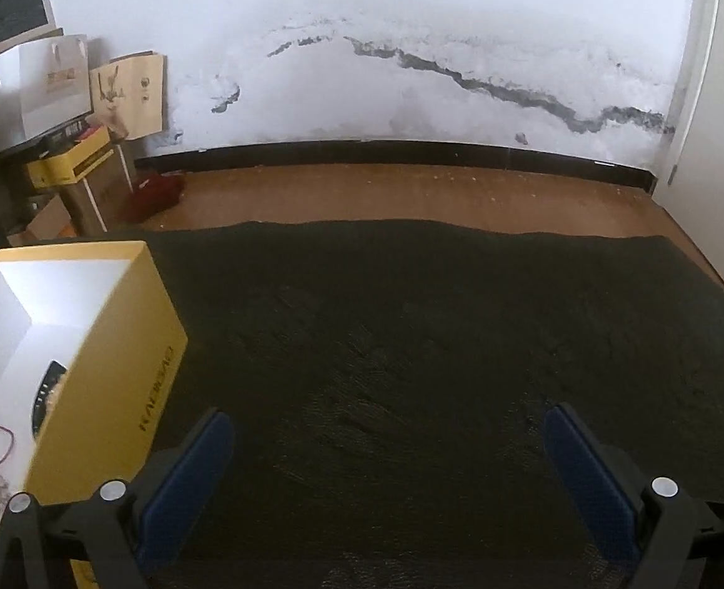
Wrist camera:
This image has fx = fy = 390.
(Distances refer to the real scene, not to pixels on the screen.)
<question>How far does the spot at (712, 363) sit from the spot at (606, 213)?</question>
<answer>About 1.30 metres.</answer>
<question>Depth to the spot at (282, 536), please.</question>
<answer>0.20 metres, roughly.</answer>
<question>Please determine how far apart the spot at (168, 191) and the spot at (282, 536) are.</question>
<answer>1.45 metres</answer>
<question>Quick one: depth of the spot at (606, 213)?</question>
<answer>1.33 metres from the camera.</answer>
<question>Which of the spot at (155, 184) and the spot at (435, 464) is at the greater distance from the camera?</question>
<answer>The spot at (155, 184) is further away.</answer>
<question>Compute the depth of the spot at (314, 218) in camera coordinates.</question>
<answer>1.26 metres or so.</answer>
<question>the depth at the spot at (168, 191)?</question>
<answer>Roughly 1.34 metres.</answer>
